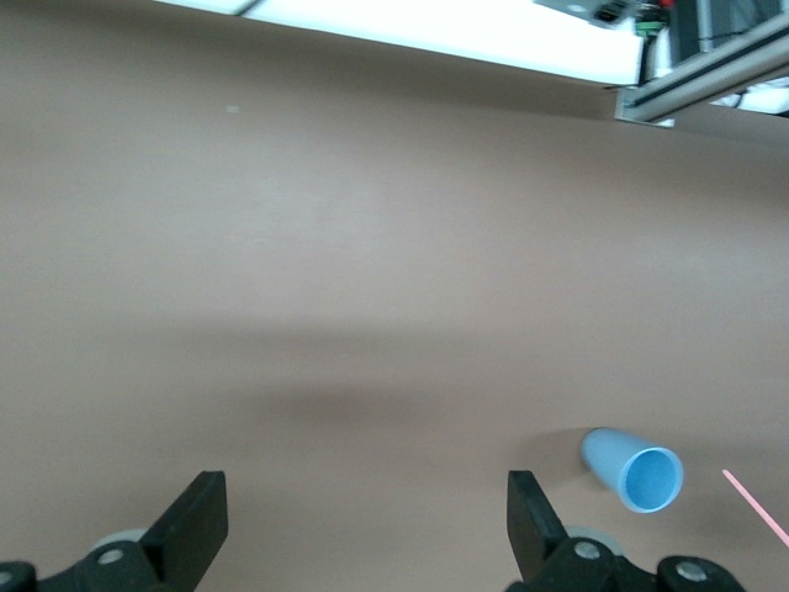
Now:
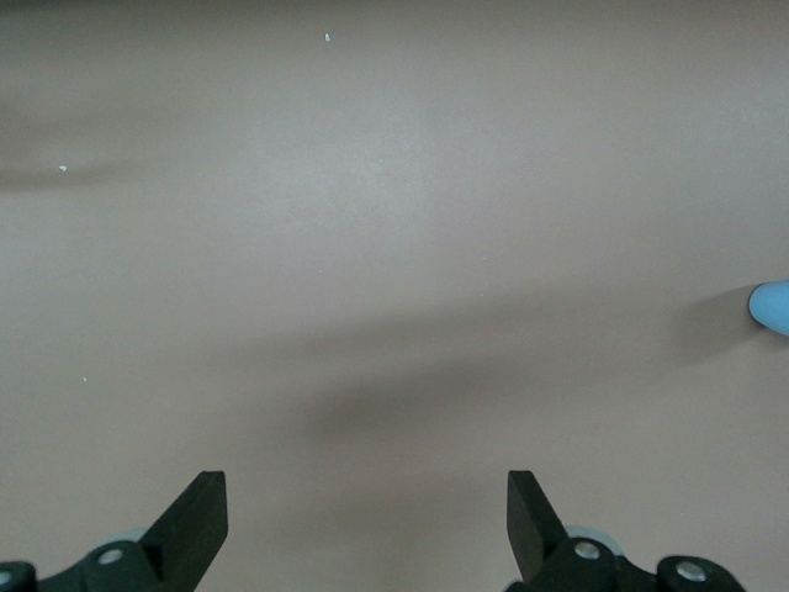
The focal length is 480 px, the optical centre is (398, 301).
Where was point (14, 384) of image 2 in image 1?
out of view
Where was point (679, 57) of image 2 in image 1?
[558, 211]
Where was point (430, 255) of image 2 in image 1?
[292, 342]
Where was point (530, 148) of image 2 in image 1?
[410, 261]
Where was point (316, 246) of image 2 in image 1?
[174, 308]
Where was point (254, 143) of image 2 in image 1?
[131, 192]
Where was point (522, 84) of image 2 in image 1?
[413, 200]
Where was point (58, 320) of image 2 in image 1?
out of view
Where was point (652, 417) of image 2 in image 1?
[479, 536]
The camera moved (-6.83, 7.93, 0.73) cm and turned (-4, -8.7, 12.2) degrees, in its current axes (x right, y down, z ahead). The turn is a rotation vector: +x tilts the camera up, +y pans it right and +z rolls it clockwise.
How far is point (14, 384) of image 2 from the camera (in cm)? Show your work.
In image 1: out of view, so can't triangulate
Depth by eye ≈ 57.3 cm
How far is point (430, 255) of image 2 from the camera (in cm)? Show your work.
In image 1: (292, 342)
Lens distortion: small
Corrected for the turn = (292, 342) rotated by (4, 8.7, -12.2) degrees = (374, 321)
Shift in y = 321 − 255 = 66 px
Pixels from centre = 321 − 301 = 20 px
Depth = (focal length × move down − pixels from centre × move ahead) / shift = (480 × 7.93 − 20 × 0.73) / 66 = (3806.4 − 14.6) / 66 = 3791.8 / 66 = 57.5 cm
